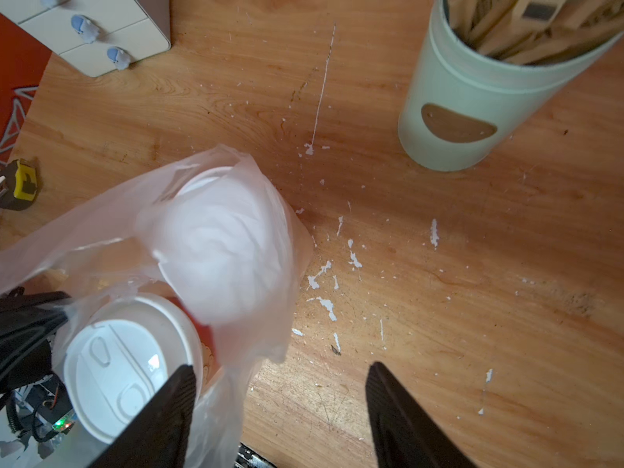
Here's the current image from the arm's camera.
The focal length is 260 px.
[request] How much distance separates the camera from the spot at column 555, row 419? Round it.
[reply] Somewhere near 27 cm.
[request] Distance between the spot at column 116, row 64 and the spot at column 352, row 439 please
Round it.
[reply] Estimated: 59 cm.
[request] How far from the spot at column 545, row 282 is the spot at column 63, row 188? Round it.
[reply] It comes to 68 cm.
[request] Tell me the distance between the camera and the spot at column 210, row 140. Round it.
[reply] Roughly 37 cm from the viewpoint.
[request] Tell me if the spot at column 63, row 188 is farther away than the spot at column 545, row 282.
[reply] yes
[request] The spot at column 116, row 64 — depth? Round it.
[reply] Approximately 38 cm.
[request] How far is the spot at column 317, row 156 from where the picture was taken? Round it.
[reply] Looks like 34 cm.
